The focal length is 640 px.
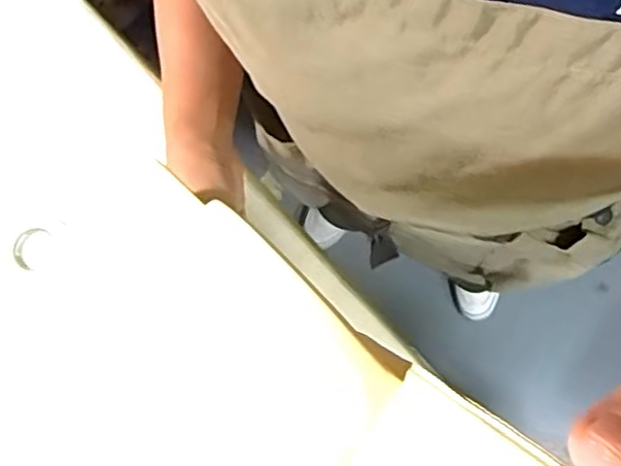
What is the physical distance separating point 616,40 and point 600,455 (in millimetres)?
109

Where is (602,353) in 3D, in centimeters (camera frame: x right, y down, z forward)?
(56.0, 22.5, 118.9)

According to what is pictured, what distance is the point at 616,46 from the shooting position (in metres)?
0.16

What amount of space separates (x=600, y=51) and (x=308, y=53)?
0.10 metres

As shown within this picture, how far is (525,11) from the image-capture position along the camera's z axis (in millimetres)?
162

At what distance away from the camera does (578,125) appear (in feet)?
0.61

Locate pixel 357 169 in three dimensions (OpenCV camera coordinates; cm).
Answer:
(2.5, -3.2, 31.0)

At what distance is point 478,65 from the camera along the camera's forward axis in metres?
0.18

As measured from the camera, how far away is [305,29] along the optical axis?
0.21 m

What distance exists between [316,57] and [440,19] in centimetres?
5.3

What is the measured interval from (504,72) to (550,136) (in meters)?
0.03

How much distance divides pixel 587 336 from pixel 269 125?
99.4 cm

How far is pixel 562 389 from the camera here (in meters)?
1.18

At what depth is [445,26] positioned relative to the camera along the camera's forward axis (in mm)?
176

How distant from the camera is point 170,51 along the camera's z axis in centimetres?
42.5

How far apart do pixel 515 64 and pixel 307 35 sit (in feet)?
0.23

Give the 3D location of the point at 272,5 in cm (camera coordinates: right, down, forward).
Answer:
(-1.2, -7.5, 20.7)

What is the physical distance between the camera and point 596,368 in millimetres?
1177
